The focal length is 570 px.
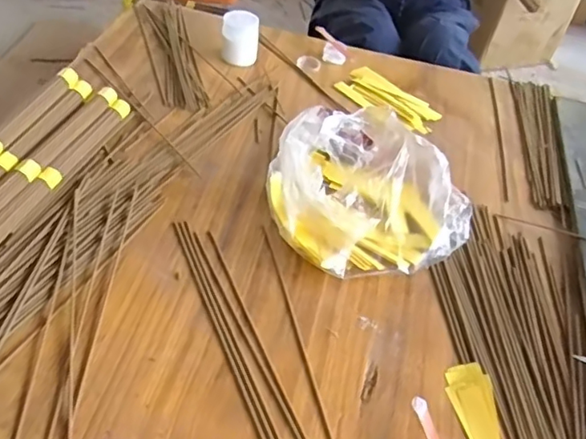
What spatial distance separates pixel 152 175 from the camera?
67.4 cm

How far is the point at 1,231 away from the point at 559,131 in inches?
29.43

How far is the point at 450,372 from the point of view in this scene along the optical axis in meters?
0.540

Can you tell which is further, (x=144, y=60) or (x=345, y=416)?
(x=144, y=60)

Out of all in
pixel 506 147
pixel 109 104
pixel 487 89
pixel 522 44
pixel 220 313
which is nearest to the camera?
pixel 220 313

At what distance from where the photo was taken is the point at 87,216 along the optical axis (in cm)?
61.5

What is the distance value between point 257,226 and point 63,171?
227 millimetres

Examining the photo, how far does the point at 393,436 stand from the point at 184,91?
0.534m

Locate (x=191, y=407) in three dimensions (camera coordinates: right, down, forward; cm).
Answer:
(-8.6, 16.0, 48.8)

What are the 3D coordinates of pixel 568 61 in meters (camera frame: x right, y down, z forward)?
(0.927, -0.532, 1.928)

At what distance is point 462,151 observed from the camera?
0.797 metres

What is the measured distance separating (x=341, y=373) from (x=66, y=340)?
250 millimetres

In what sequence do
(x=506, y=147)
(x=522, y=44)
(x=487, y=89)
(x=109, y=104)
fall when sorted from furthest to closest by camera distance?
(x=522, y=44) > (x=487, y=89) > (x=506, y=147) > (x=109, y=104)

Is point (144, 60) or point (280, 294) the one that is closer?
point (280, 294)

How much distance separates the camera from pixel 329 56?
36.86 inches

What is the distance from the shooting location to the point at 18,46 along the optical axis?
1598 mm

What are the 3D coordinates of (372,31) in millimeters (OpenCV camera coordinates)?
(139, -329, 1003)

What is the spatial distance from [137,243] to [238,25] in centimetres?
40.6

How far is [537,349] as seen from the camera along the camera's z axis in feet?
1.872

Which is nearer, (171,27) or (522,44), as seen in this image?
(171,27)

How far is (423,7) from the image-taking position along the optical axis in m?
1.198

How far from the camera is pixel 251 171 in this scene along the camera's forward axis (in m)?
0.711

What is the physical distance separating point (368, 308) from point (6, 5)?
5.922ft
